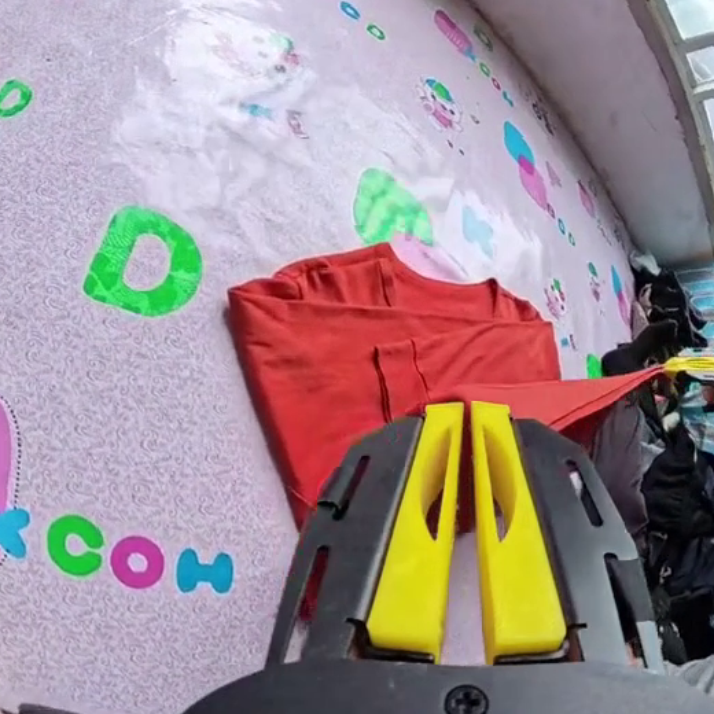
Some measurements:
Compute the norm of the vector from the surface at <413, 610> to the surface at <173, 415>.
26.4cm
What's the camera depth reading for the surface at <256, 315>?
32.2cm
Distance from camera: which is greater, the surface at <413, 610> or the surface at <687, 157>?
The surface at <687, 157>
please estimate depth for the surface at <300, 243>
38.2cm
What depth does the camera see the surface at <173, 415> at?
27.9cm
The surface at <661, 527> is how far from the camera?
65.3cm
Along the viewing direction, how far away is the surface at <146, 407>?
26.9cm
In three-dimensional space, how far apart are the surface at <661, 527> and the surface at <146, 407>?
101.0cm
